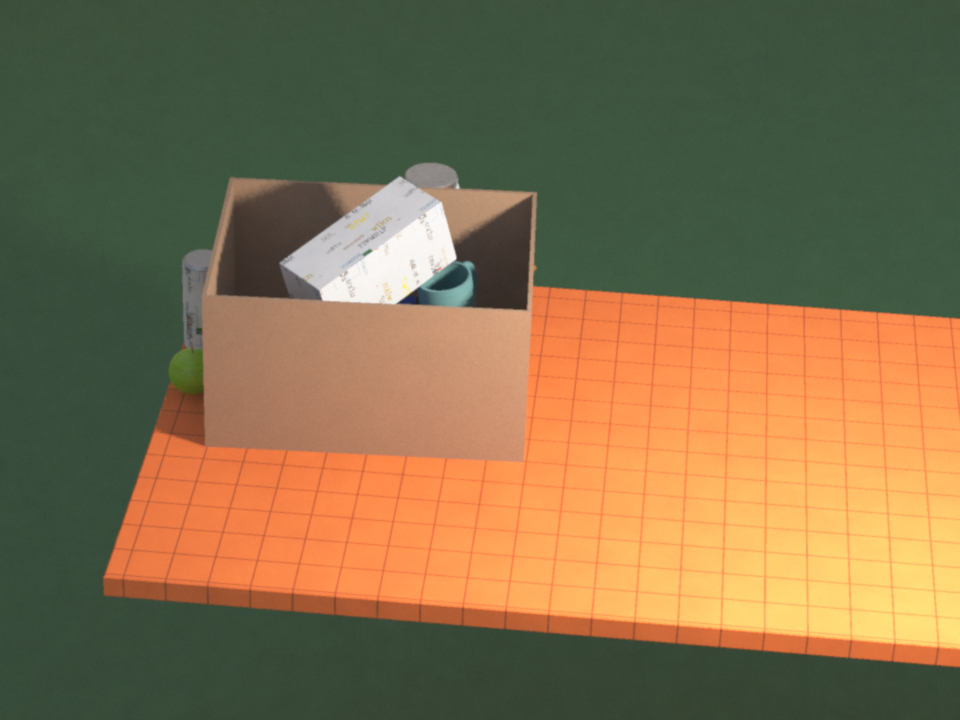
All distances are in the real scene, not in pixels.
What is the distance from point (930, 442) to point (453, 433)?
615mm

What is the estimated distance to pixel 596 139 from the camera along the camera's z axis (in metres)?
5.769

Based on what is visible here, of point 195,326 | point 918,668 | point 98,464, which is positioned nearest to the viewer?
point 195,326

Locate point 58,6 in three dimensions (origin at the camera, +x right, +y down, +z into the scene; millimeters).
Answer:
(-938, -787, 6214)

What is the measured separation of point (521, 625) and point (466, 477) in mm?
276

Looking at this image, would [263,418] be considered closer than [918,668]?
Yes

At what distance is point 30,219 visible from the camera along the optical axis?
5411 millimetres

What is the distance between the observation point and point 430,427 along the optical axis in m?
3.471

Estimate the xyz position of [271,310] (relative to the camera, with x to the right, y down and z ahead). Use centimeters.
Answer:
(-25.3, -6.0, 338.8)

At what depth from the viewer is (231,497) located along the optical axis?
340.9cm

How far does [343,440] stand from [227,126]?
2.376 m

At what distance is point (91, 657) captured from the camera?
14.060 ft

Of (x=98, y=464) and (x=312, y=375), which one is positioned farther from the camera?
(x=98, y=464)

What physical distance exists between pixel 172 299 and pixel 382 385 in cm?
180.3

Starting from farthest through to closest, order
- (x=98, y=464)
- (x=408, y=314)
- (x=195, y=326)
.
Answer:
(x=98, y=464) → (x=195, y=326) → (x=408, y=314)

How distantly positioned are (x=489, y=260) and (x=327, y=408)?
13.93 inches

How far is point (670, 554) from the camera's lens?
3.341 meters

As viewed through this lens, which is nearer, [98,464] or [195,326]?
[195,326]

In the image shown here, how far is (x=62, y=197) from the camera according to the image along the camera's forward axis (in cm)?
548.8

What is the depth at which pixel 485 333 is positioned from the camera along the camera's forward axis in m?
3.394

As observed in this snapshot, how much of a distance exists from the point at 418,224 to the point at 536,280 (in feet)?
6.049

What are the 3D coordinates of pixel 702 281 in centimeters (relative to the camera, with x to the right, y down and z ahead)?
(42.2, -14.9, 529.9)

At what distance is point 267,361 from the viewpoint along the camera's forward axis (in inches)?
134.94
